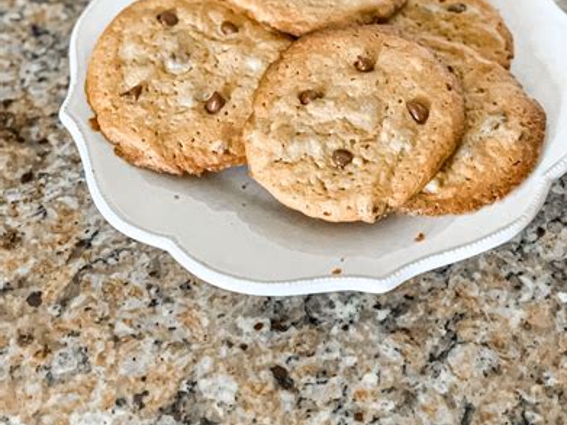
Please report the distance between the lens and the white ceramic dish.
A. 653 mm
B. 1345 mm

A

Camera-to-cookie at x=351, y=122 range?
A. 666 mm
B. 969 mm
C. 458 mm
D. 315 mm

A

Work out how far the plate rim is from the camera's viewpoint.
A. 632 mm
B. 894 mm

A

